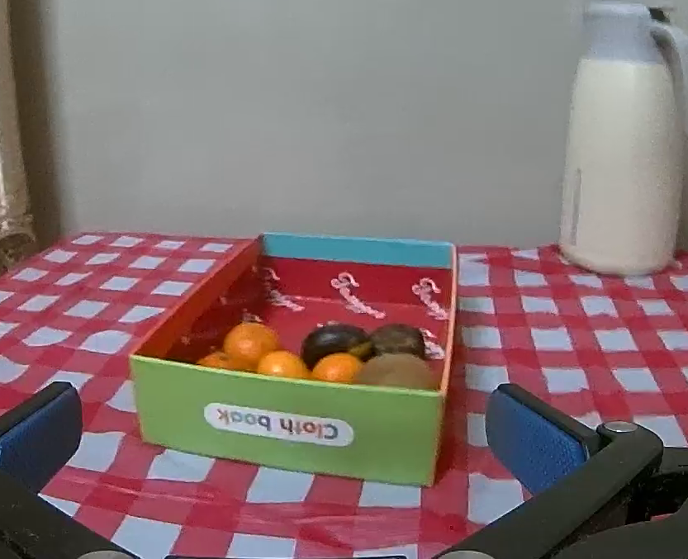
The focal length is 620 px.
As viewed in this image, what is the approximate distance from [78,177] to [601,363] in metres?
0.674

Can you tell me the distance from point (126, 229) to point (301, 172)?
9.86 inches

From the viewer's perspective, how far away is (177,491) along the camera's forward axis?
29.6 cm

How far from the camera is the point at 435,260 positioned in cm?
50.4

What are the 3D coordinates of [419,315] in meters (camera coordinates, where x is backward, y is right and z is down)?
(-0.505, 0.063, 0.030)

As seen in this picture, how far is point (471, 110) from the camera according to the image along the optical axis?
676mm

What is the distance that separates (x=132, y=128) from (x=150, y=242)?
0.162m

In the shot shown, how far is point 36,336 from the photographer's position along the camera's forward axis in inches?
17.71

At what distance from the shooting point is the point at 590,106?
1.796ft

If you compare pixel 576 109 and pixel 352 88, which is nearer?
pixel 576 109

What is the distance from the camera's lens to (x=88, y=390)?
38.2 cm

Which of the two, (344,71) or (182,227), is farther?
(182,227)

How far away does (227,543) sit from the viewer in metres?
0.264

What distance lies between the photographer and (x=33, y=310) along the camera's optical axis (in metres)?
0.503

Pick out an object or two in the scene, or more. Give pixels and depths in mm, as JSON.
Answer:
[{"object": "checked tablecloth", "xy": [659, 330], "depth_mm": 464}, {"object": "box", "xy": [296, 425], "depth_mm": 304}, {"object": "jug", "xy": [622, 140], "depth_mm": 533}]

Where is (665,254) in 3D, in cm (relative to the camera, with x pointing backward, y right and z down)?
(-57.5, 33.2, -2.1)

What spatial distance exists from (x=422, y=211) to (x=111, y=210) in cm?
40.4

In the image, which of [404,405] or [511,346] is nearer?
[404,405]
